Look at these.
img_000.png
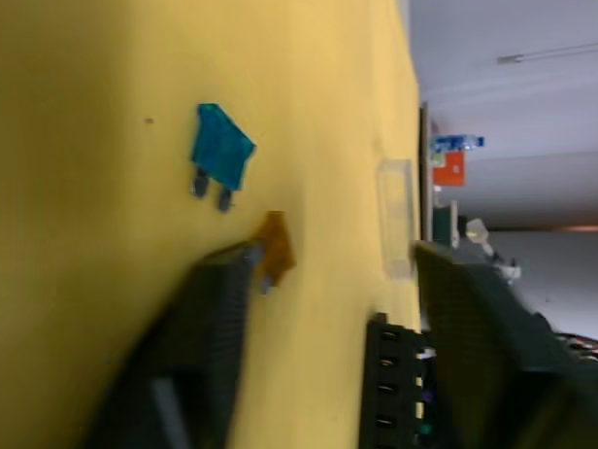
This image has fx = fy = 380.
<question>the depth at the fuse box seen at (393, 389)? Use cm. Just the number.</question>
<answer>22.8</answer>
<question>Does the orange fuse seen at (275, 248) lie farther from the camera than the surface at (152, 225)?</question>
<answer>Yes.</answer>
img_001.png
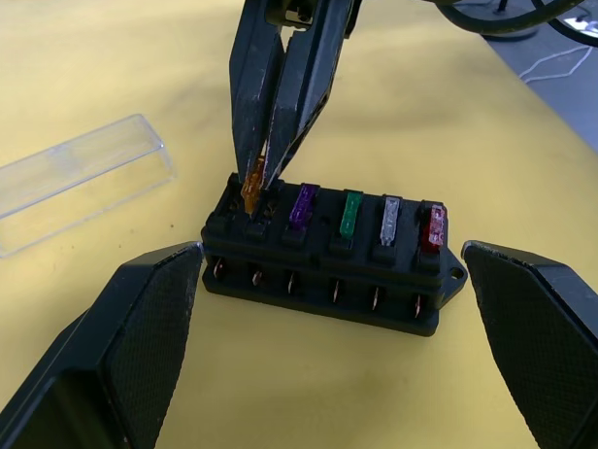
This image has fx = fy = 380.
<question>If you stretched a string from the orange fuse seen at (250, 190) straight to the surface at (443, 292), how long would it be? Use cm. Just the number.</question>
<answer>7.9</answer>
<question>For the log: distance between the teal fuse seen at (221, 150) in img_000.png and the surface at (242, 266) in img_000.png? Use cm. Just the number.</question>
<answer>3.1</answer>
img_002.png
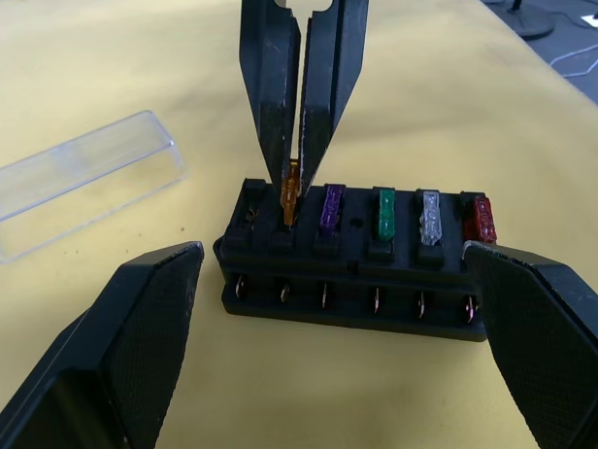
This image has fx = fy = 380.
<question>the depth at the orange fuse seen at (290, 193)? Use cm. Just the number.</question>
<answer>12.7</answer>
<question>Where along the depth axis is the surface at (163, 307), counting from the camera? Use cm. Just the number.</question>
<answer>7.5</answer>
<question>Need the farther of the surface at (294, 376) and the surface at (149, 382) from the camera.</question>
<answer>surface at (294, 376)</answer>
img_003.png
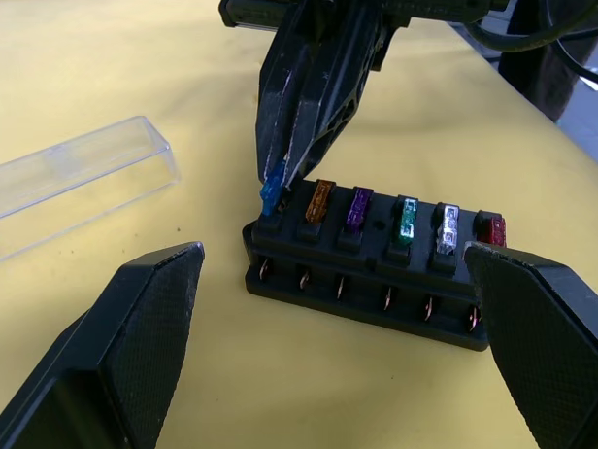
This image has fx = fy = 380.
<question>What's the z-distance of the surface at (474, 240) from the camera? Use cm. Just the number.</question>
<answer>14.4</answer>
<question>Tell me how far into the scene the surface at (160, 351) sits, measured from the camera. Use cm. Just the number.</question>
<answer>7.4</answer>
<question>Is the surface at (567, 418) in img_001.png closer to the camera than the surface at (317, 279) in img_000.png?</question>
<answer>Yes.</answer>
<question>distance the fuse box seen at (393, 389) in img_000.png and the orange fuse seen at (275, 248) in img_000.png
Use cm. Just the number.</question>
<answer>16.4</answer>
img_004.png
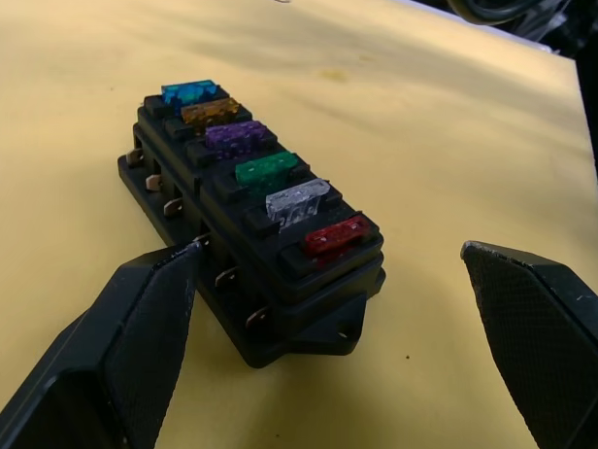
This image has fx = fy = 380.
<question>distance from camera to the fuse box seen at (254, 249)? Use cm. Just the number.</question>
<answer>10.0</answer>
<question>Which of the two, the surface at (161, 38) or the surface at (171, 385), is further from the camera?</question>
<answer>surface at (161, 38)</answer>
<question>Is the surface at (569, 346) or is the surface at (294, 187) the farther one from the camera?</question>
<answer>surface at (294, 187)</answer>
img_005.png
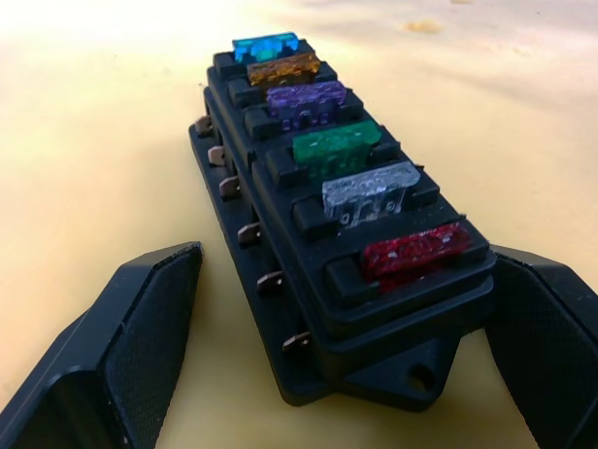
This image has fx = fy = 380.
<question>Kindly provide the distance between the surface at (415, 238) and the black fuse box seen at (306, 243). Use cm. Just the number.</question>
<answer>2.1</answer>
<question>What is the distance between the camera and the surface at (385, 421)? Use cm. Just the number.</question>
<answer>8.2</answer>
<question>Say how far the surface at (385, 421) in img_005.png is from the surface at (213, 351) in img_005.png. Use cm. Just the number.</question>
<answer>4.2</answer>
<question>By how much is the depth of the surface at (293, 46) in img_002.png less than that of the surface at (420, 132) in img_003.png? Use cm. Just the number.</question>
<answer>12.1</answer>
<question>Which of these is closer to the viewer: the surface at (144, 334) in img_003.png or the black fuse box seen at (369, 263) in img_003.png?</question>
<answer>surface at (144, 334) in img_003.png</answer>
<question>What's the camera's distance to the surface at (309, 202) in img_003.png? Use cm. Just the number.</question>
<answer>15.2</answer>
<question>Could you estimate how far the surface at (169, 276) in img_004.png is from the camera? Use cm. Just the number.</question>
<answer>8.1</answer>
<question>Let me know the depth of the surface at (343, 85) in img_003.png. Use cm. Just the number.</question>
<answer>13.0</answer>
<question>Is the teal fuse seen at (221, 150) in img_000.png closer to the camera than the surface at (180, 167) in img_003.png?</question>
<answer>Yes.</answer>
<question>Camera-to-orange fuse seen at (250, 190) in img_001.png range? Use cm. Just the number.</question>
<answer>14.0</answer>
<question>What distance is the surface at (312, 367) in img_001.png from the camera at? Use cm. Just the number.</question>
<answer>14.4</answer>
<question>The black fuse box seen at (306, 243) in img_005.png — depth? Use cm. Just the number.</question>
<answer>7.6</answer>
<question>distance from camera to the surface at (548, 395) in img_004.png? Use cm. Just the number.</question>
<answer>6.7</answer>
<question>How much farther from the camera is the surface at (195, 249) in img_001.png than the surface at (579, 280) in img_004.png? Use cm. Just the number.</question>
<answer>2.8</answer>
